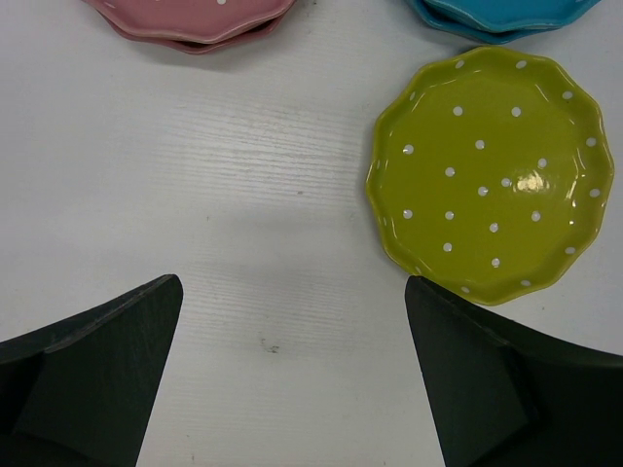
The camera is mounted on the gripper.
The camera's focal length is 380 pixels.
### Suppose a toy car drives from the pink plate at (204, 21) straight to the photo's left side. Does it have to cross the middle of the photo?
No.

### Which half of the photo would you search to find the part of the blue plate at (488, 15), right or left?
Right.

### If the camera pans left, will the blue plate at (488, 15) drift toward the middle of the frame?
No.

